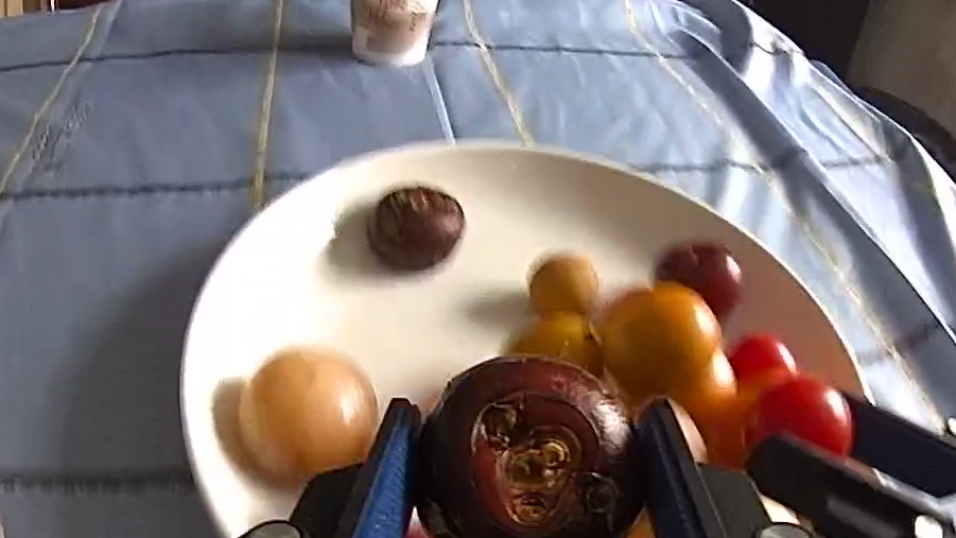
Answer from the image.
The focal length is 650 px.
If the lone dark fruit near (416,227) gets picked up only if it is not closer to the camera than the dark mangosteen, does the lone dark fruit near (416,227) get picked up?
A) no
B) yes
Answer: B
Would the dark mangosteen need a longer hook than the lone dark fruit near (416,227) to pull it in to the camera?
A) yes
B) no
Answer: B
